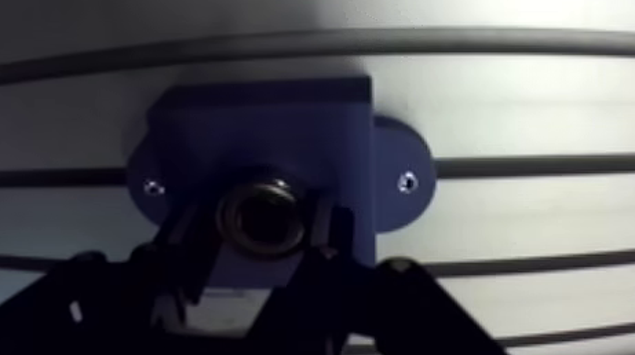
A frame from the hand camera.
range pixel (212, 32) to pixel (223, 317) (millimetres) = 135
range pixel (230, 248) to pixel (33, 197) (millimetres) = 110
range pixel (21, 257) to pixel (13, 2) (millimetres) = 130
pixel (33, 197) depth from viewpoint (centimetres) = 22.1
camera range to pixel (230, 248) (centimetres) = 18.3
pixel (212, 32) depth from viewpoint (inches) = 7.0
